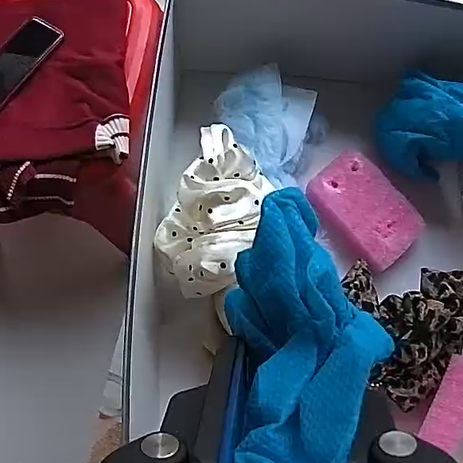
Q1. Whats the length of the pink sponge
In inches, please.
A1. Approximately 2.8 inches.

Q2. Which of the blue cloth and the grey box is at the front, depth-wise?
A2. The blue cloth.

